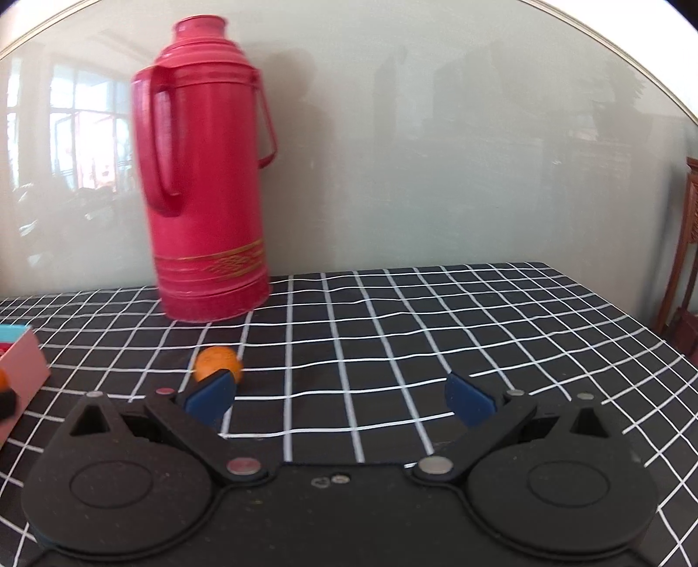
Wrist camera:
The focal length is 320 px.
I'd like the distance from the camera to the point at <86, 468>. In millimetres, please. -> Close to 43 mm.
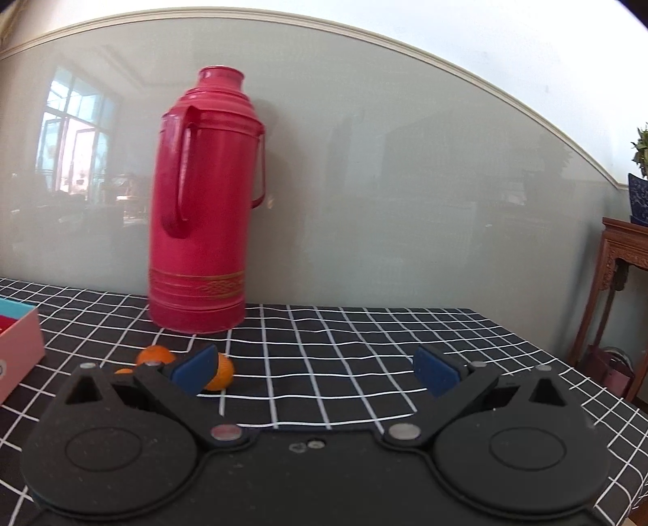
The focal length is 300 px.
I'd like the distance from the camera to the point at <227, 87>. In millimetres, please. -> Close to 323 mm.
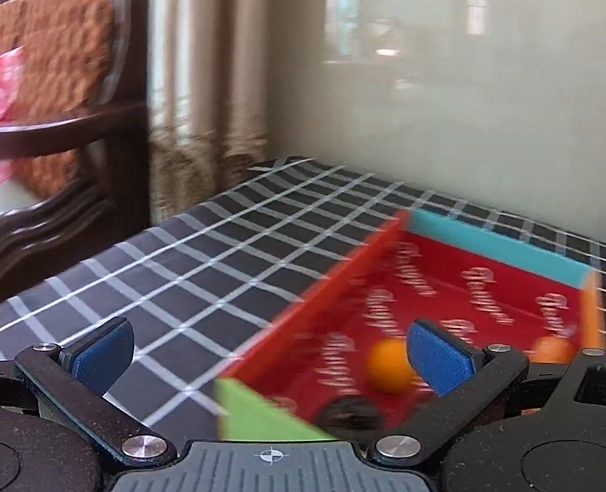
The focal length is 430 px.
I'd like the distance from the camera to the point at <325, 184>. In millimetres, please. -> Close to 546 mm.
